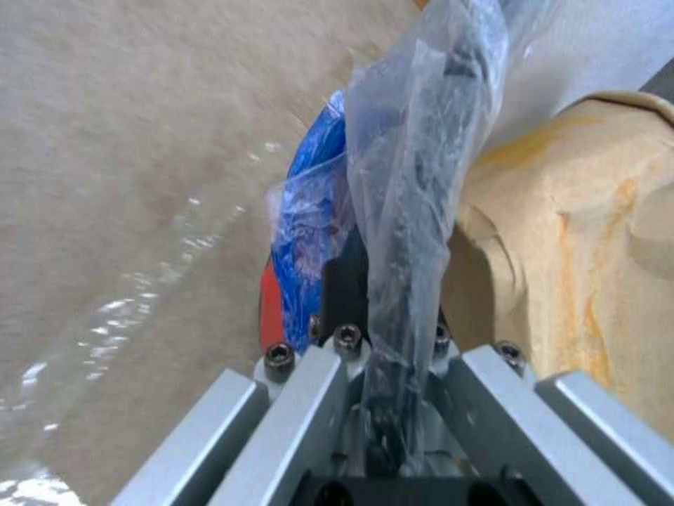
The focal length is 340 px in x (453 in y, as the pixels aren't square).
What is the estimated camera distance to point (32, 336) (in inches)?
11.13

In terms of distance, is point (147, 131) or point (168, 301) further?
point (147, 131)

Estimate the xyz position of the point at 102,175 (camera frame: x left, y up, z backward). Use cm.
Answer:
(24.0, 5.9, -34.8)

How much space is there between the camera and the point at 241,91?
467mm

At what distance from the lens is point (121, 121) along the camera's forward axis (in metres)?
0.38

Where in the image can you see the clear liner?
(414, 161)

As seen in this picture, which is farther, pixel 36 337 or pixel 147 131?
pixel 147 131

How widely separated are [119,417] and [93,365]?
4.1 centimetres

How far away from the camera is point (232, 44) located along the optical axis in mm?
490

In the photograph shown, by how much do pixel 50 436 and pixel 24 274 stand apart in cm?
10.7

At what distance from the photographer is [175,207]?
1.222 ft

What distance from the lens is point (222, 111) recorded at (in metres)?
0.44

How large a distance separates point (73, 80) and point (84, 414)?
0.27m

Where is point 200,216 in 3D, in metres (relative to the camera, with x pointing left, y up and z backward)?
(0.152, 0.030, -0.381)

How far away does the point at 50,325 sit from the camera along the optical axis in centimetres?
29.1

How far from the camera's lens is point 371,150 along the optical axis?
0.11 metres

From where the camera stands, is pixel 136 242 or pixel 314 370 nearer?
pixel 314 370

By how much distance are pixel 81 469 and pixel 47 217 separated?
173 mm
